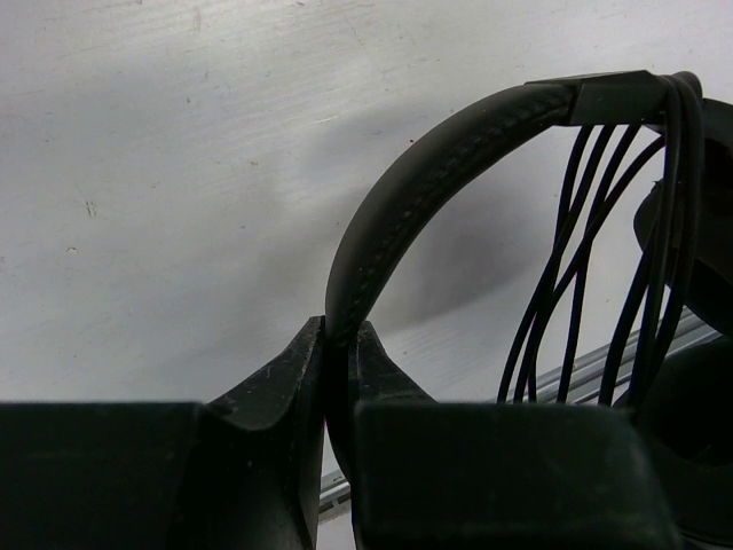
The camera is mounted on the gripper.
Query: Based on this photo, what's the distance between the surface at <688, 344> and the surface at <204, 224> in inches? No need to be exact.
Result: It comes to 14 inches.
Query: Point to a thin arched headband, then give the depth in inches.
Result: <441, 138>, 4 inches
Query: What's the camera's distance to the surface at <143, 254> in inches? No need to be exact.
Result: The surface at <143, 254> sits about 8 inches away.
